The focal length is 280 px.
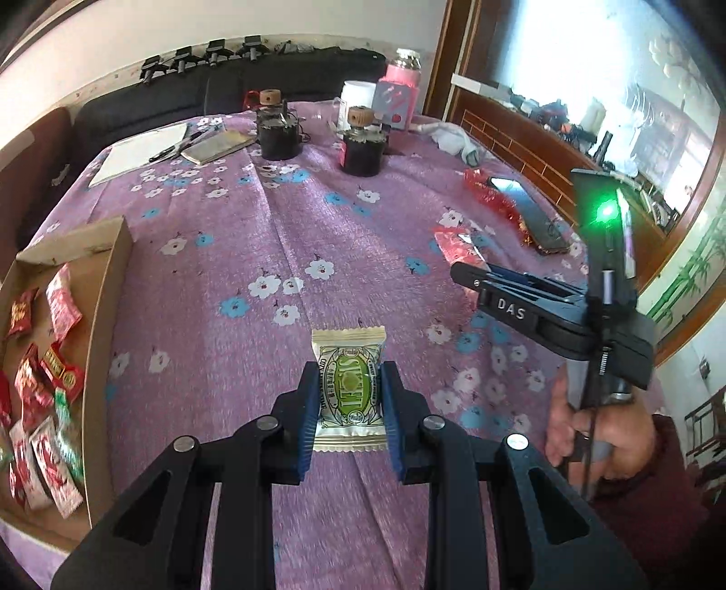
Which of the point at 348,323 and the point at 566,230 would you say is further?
the point at 566,230

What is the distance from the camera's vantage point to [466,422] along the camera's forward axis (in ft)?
0.56

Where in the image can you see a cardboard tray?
[107, 318]

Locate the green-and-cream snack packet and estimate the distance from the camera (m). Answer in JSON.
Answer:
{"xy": [348, 390], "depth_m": 0.107}

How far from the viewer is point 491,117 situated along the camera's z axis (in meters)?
0.94

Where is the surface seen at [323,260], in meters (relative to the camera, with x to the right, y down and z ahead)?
(-0.023, -0.033, 0.249)

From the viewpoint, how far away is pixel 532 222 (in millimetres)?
336

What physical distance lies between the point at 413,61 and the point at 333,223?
430 millimetres

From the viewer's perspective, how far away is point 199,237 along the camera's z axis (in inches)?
9.73

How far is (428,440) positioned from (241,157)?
1.418 feet

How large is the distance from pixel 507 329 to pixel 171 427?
0.914 feet

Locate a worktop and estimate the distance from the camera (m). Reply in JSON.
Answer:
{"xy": [272, 236], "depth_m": 0.256}

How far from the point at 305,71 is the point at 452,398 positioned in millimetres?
1533

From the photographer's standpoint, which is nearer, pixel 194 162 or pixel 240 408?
pixel 240 408

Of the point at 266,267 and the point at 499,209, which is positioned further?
the point at 499,209

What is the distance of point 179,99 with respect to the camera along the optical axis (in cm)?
90.4

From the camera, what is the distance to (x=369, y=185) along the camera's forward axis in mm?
336

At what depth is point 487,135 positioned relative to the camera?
3.268 ft

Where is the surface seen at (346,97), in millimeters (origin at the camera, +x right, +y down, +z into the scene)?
(-5, -327, 373)

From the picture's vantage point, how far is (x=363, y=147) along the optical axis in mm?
324
